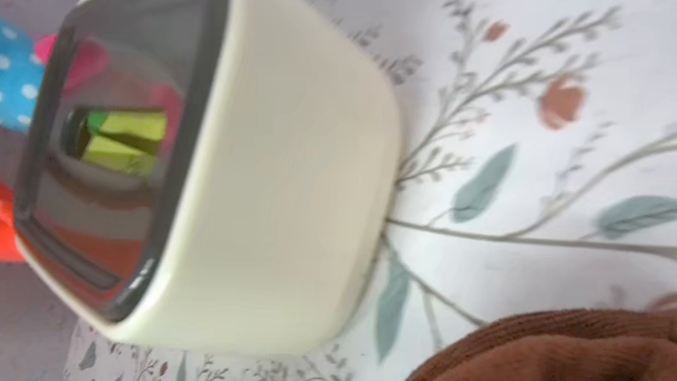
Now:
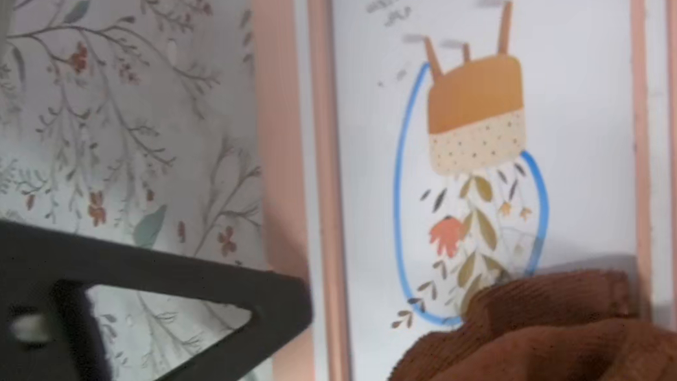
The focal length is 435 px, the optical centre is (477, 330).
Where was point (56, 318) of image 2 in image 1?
moved
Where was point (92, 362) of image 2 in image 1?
moved
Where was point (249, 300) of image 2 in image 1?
out of view
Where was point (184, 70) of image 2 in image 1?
out of view
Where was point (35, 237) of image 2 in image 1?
moved
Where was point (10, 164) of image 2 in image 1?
out of view
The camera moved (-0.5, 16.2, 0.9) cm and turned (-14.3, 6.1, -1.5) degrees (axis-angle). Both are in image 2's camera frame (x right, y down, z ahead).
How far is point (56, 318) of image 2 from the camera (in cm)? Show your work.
Match in image 1: it moved, so can't triangulate
Estimated depth ~ 9.6 cm
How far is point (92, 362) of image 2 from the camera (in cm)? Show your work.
Match in image 1: it moved, so can't triangulate
Estimated depth ~ 10.2 cm
